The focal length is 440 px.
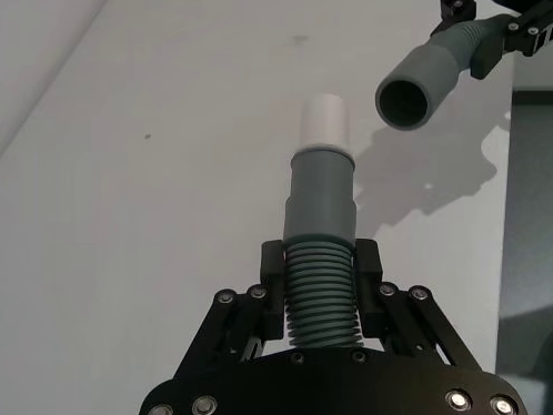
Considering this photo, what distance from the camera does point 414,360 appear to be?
10.8cm

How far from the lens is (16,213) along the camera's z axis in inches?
15.20

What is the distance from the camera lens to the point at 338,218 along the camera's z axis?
154 millimetres

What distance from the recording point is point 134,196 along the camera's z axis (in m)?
0.364

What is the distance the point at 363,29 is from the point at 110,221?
0.276 metres

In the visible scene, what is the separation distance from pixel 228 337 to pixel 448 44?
17.0 centimetres

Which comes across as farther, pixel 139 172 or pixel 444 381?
pixel 139 172

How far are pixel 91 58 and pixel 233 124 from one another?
200mm

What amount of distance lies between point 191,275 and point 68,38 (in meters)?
0.333

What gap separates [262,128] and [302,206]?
0.721 ft

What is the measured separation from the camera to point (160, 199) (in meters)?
0.357

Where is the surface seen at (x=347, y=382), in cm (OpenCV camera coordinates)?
(1.7, 4.1, 10.2)

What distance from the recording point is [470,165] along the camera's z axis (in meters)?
0.305

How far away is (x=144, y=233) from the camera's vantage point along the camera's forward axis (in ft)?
1.129

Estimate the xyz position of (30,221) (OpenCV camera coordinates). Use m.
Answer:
(-0.206, 0.012, 0.378)

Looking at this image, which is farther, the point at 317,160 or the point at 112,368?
the point at 112,368

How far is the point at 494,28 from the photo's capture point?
22.2cm

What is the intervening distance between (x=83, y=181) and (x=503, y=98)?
1.155ft

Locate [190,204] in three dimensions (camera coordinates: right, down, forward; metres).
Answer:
(-0.067, -0.002, 0.347)

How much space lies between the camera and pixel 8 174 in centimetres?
41.1

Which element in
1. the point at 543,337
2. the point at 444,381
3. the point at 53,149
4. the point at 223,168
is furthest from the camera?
the point at 543,337

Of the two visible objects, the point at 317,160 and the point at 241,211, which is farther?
the point at 241,211

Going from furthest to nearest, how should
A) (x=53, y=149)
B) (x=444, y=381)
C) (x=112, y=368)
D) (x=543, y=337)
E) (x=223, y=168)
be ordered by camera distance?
(x=543, y=337), (x=53, y=149), (x=223, y=168), (x=112, y=368), (x=444, y=381)
